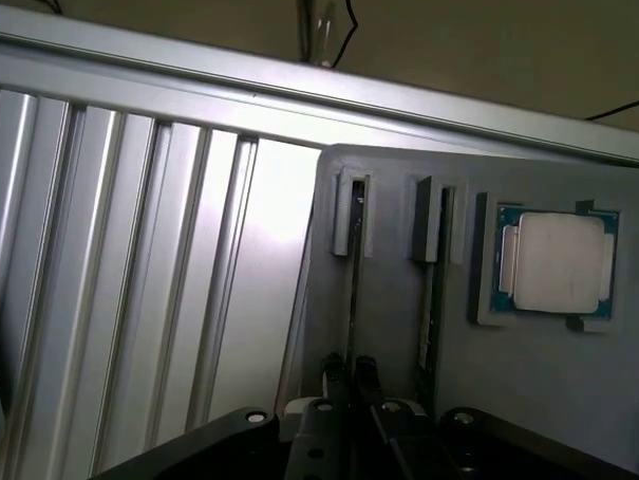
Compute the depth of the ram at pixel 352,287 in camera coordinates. 18.3 cm.
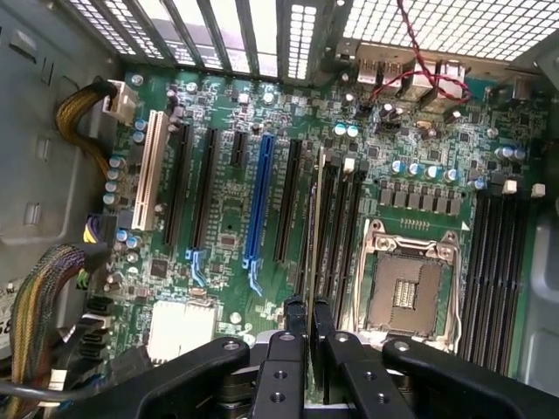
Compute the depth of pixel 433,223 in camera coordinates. 25.5 cm.
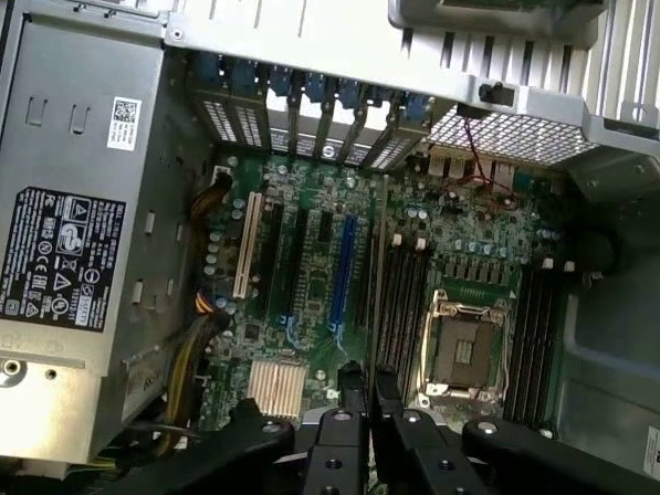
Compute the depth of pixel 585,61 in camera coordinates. 42.1 cm.
